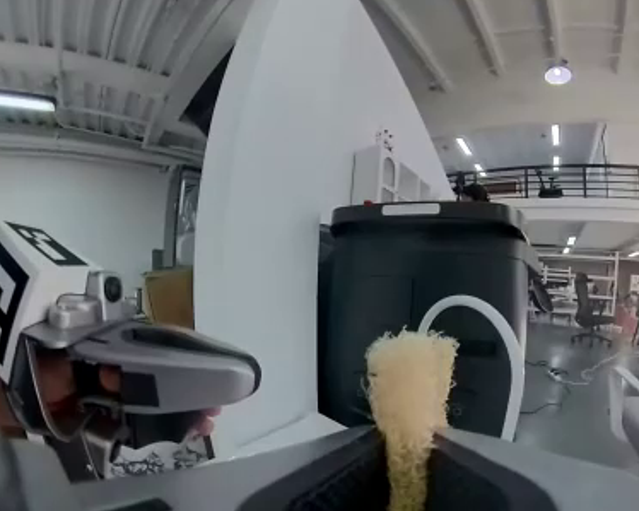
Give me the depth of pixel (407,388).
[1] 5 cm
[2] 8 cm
2
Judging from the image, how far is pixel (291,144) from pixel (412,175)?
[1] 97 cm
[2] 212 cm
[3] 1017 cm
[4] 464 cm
2
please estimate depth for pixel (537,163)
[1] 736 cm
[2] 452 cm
2
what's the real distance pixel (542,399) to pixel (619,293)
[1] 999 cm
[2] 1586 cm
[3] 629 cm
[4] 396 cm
4
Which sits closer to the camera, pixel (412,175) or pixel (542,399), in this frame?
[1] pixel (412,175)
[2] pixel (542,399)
2
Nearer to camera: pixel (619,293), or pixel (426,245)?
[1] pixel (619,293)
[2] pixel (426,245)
2
